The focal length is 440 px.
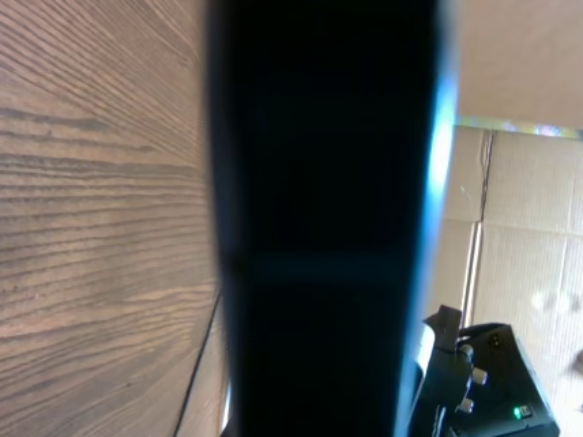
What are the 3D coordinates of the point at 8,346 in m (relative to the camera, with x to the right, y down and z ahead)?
(-0.144, 0.065, 0.229)

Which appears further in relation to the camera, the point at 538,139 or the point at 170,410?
the point at 538,139

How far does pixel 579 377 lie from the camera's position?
3.026 ft

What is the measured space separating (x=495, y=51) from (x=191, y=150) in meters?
0.49

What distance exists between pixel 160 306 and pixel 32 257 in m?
0.18

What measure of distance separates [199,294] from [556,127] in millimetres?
840

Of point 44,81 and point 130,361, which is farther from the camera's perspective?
point 130,361

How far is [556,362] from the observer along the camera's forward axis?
932 millimetres

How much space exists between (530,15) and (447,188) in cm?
48.6

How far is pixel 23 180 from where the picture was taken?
0.746 ft

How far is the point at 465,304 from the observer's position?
971 millimetres

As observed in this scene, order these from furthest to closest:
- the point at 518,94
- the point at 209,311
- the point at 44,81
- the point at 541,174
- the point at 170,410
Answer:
the point at 541,174 > the point at 518,94 > the point at 209,311 > the point at 170,410 > the point at 44,81

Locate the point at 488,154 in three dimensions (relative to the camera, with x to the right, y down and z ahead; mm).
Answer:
(444, -144, 977)

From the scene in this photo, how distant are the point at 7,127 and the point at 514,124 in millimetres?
977

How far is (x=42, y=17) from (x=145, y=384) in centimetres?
29.8

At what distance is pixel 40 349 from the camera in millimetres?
252

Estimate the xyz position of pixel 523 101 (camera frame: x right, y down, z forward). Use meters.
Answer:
(0.436, -0.220, 0.811)

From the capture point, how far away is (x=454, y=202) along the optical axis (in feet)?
3.23

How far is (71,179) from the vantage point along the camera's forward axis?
0.866 feet

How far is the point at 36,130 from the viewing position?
23.2cm

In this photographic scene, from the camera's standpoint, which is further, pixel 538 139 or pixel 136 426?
pixel 538 139

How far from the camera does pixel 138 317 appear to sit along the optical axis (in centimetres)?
36.7

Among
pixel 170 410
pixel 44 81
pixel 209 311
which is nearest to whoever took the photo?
pixel 44 81
